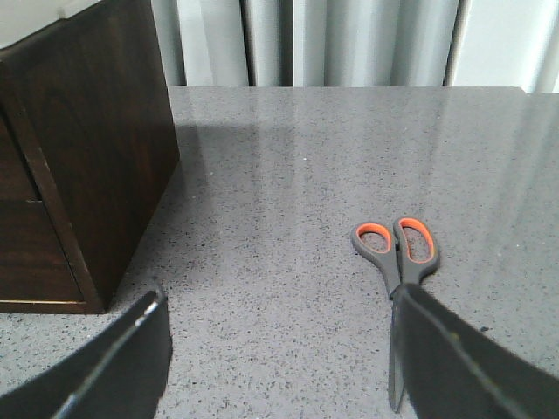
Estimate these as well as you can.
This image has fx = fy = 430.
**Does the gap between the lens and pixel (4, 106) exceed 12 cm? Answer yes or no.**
yes

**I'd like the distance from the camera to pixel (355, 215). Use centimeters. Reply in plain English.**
Relative to the camera, pixel (355, 215) sits at a depth of 44.5 cm.

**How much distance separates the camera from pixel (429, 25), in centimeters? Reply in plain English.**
Pixel (429, 25) appears at a camera distance of 66.7 cm.

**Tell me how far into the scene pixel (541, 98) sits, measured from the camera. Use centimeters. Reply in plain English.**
The distance from the camera to pixel (541, 98) is 66.4 cm.

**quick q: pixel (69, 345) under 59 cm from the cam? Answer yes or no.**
yes

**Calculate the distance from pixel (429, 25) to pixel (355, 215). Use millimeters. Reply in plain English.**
A straight line from pixel (429, 25) to pixel (355, 215) would be 392 mm long.

